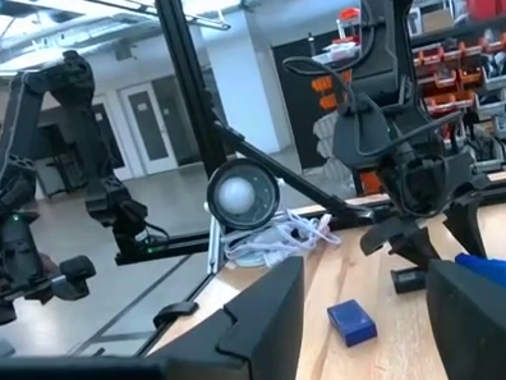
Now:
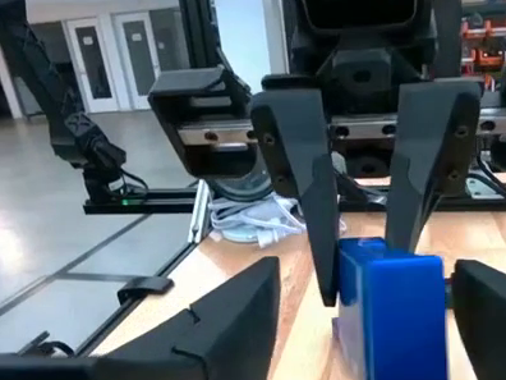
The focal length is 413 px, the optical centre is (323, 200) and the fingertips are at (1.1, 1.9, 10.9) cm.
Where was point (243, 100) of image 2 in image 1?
[239, 147]
